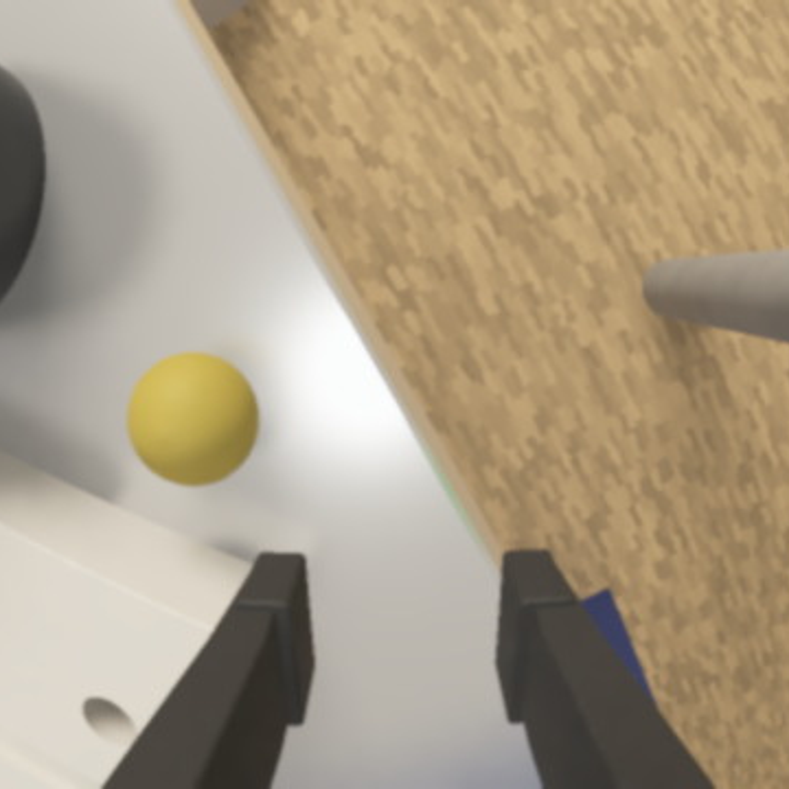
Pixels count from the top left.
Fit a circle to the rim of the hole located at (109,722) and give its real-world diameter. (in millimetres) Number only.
23
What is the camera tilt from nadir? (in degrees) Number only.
13
